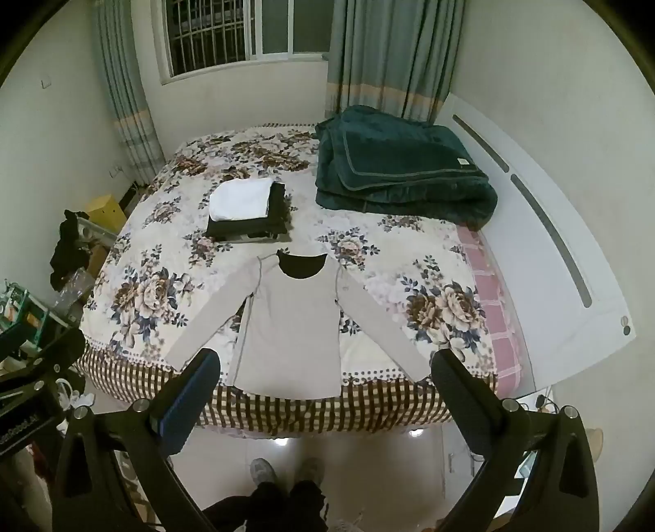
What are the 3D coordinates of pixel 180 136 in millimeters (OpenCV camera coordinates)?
(-1207, -1195, 1637)

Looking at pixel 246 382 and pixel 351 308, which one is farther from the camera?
pixel 351 308

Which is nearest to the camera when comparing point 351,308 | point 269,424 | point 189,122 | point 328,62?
point 269,424

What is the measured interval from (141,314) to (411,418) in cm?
108.7

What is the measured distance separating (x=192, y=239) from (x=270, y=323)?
0.573 meters

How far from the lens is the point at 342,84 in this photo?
1353mm

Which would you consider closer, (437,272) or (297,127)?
(437,272)

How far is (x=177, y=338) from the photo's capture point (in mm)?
784

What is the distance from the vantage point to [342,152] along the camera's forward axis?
1.067 meters

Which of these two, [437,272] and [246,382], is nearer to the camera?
[246,382]

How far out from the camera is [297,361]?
77.4 centimetres

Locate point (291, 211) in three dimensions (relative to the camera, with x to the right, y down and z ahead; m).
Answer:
(-0.148, -0.312, 1.148)

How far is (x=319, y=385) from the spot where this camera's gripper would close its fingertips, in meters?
0.670

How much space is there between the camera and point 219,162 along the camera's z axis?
1.412 meters

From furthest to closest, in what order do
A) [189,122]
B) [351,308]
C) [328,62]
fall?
1. [189,122]
2. [328,62]
3. [351,308]

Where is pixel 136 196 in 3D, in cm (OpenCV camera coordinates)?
(-180.0, -78.9, 184.3)

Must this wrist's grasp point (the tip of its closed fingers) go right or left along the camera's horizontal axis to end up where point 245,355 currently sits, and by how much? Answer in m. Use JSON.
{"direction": "left", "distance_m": 0.256}

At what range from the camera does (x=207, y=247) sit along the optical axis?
1.016m

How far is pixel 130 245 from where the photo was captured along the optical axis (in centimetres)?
102.9

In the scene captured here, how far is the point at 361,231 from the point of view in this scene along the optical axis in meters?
1.095

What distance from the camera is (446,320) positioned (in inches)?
34.28

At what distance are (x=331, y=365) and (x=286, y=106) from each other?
67.29 inches

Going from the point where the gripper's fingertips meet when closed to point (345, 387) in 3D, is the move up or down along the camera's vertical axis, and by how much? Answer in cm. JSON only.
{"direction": "down", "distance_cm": 30.4}

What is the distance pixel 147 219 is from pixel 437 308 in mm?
1510

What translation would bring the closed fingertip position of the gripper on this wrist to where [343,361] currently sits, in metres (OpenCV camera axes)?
(0.063, 0.232, 0.649)

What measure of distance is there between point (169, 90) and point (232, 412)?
2169mm

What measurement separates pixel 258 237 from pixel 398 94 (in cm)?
135.4
